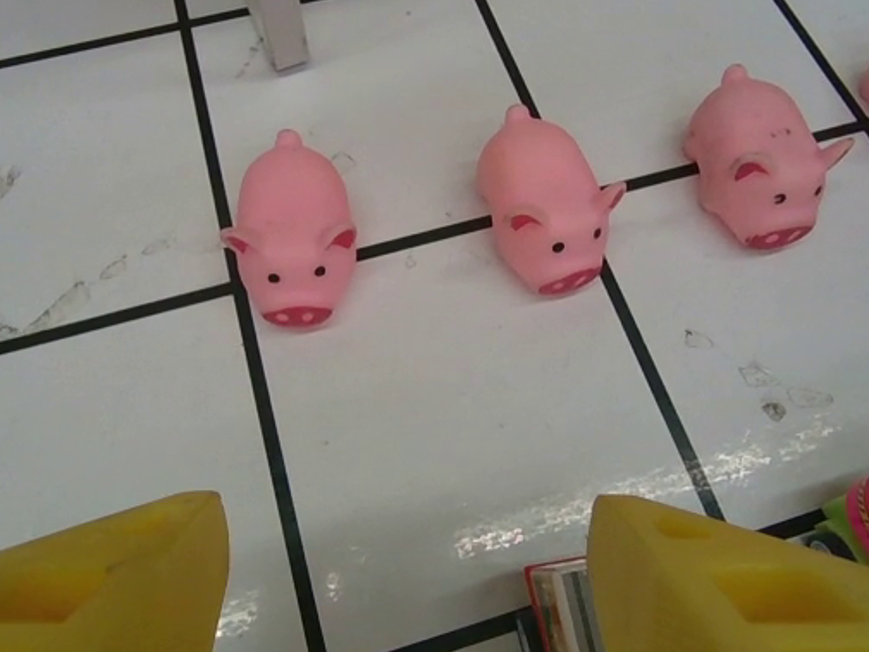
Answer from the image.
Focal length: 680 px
Which way should I push the small blocky toy at (541,190) to get it closer to the pink-topped toy at (291,239): left or right, from the camera's view?
=> left
Want the pink-topped toy at (291,239) closer to the image centre? Push it from which side, left or right?
=> left
